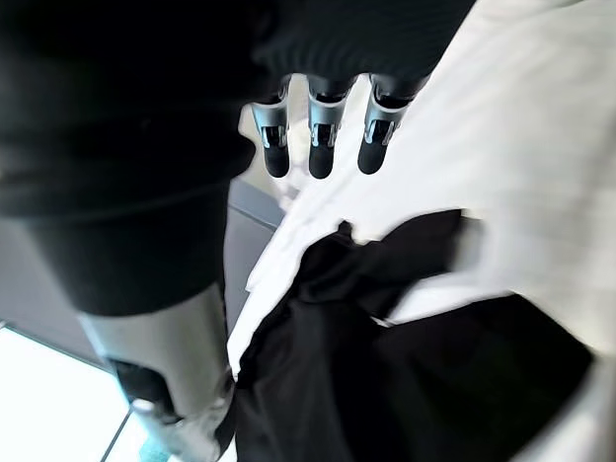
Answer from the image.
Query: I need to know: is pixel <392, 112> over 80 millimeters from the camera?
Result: yes
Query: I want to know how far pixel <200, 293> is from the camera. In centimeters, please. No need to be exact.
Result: 7 centimeters
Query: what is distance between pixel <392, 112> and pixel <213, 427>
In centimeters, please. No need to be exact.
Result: 13 centimeters
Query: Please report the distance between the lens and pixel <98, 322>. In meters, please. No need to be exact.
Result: 0.06 meters
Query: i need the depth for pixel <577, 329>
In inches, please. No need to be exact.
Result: 5 inches
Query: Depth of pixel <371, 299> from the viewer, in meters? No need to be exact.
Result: 0.23 meters
